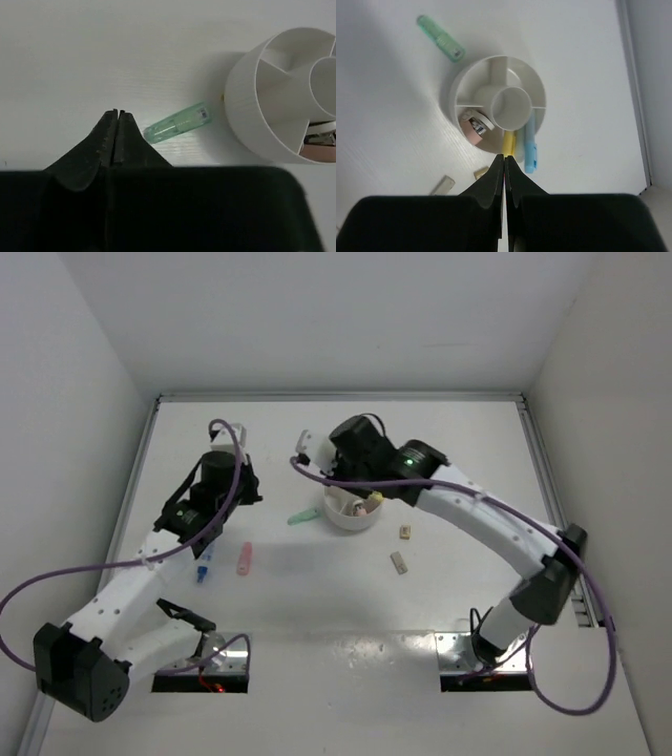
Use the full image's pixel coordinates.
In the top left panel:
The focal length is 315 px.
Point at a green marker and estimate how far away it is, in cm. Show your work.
Pixel: (177, 123)
Opposite edges: (172, 114), (180, 133)
Size in pixels = √((180 - 172)² + (133 - 114)²) = 21 px
True size ≈ 2.5 cm
Distance = focal length · true size / size in pixels = 315 · 2.5 / 21 = 37.5 cm
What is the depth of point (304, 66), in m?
0.322
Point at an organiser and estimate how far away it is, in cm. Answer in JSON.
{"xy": [244, 104], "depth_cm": 33.5}
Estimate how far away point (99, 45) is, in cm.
39.5
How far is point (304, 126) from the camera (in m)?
0.317
